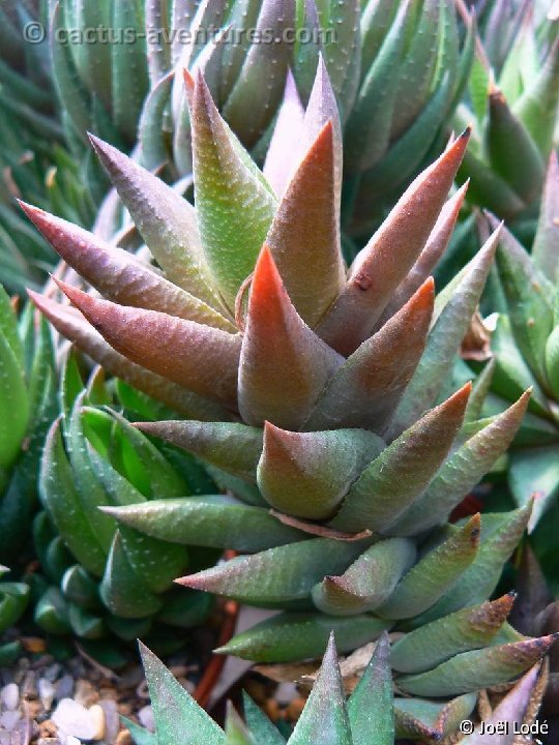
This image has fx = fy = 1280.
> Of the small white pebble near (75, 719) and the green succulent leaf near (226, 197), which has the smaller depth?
The green succulent leaf
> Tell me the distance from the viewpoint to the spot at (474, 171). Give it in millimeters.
~274 mm
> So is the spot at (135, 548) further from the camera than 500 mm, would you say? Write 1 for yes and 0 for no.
0
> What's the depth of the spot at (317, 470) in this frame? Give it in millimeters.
~191 mm
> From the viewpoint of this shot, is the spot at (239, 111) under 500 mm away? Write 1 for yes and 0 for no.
1
